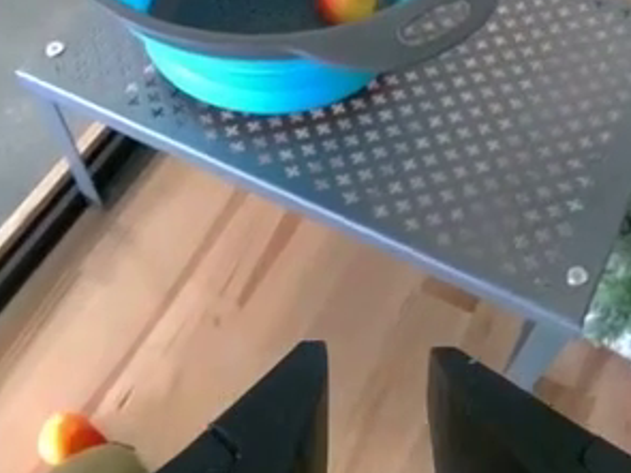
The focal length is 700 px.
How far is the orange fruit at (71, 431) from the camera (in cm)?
37.5
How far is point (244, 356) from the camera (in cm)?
44.2
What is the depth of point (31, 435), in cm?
41.7
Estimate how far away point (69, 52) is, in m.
0.382
